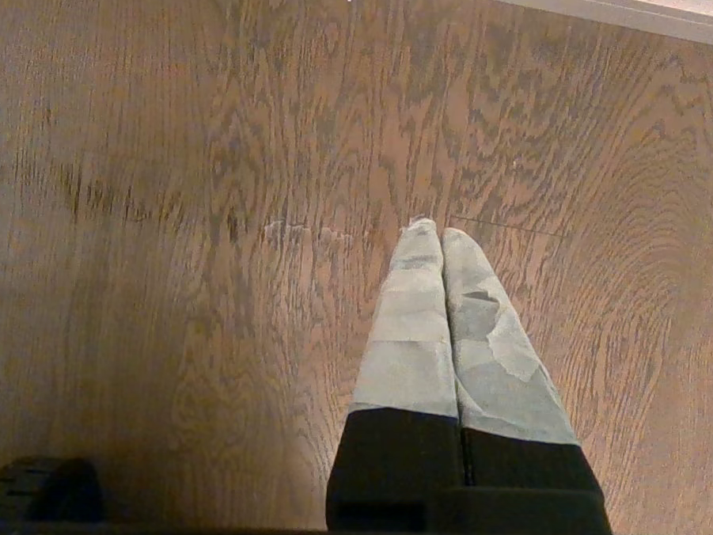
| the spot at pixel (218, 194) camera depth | 55.3 cm |
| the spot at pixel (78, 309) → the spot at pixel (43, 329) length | 4.8 cm |
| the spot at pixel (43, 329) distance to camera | 58.3 cm |
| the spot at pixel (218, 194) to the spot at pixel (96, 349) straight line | 22.3 cm |
